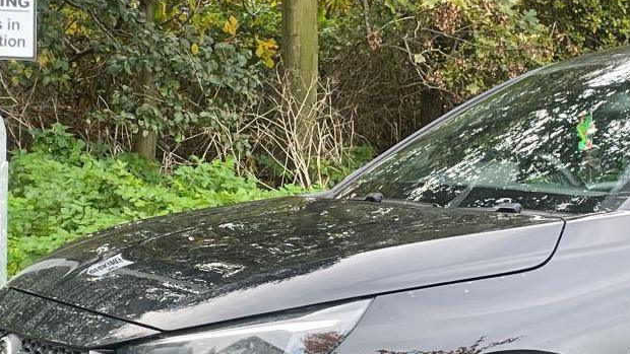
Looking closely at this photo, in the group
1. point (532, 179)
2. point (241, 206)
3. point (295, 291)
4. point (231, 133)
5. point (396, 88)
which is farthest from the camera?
point (396, 88)

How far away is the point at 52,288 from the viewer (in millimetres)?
2525

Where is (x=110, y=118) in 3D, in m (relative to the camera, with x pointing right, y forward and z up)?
(-2.23, 10.04, 0.64)

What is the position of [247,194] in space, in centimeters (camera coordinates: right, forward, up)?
(-50, 692, -13)

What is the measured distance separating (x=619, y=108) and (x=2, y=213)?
7.98ft

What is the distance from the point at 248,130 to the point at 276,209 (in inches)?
271

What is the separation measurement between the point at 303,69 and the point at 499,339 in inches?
344

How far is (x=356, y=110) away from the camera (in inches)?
471

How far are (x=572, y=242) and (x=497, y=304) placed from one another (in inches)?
11.2

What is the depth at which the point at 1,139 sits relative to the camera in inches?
151

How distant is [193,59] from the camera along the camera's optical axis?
30.8 ft

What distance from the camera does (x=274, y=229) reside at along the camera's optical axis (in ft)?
8.88

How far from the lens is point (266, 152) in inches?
382

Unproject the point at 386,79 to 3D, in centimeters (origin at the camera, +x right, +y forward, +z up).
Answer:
(94, 1221, 128)

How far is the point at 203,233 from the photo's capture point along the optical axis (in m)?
2.78

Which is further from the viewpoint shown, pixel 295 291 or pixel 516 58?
pixel 516 58

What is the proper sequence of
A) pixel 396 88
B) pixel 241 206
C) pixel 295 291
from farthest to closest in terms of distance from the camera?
pixel 396 88 → pixel 241 206 → pixel 295 291

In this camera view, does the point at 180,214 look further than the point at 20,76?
No

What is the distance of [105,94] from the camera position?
10839mm

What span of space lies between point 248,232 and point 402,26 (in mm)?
8722

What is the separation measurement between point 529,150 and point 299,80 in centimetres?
762

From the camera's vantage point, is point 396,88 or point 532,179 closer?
point 532,179

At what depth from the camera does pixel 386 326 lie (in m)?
2.09
